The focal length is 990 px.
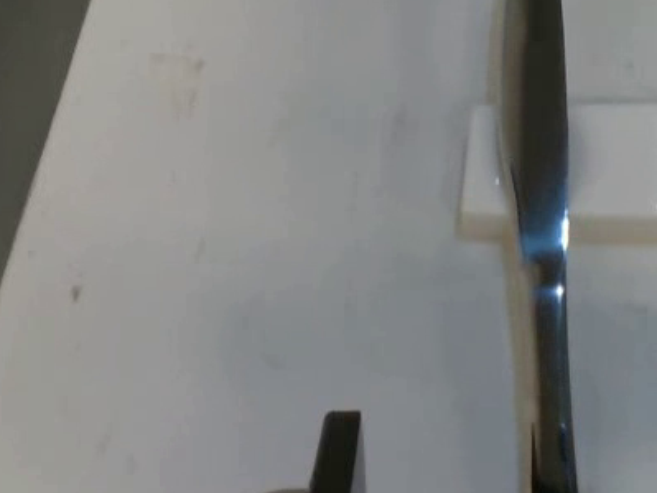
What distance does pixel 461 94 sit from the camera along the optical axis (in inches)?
11.20

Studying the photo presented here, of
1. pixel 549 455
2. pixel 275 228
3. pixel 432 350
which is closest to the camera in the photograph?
pixel 549 455

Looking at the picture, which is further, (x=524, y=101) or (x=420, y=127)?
(x=420, y=127)

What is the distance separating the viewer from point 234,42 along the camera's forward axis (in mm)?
314

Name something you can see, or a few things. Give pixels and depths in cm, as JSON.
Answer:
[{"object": "knife", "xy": [544, 266], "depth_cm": 24.3}]

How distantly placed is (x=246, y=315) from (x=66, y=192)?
7.5cm

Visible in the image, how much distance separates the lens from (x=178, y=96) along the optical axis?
12.35 inches

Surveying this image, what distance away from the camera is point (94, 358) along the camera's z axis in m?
0.292

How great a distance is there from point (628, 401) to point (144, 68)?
0.180m

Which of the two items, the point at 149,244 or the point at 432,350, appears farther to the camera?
the point at 149,244

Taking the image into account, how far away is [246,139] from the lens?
0.988 ft

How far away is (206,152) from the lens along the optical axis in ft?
0.997

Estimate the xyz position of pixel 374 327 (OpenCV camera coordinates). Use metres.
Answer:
(0.012, 0.022, 0.269)

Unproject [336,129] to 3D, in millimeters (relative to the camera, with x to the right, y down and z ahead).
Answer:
(2, -34, 293)

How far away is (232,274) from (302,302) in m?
0.023

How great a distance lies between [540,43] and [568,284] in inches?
2.46

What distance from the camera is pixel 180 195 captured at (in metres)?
0.301

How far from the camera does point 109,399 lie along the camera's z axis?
0.938 ft
